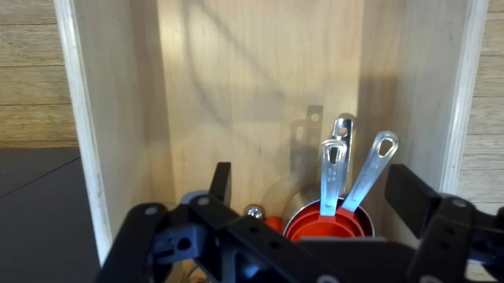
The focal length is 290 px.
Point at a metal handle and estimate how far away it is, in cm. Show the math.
Location: (377, 161)
Opposite edges: (352, 211), (391, 132)
Apparent span = √((391 − 352)² + (211 − 132)²) = 88 px
Real span ≈ 7.7 cm
Distance = focal length × real span / apparent span = 290 × 7.7 / 88 = 25.4 cm
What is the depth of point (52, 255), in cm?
41.2
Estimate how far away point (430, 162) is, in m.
0.213
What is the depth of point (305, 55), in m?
0.268
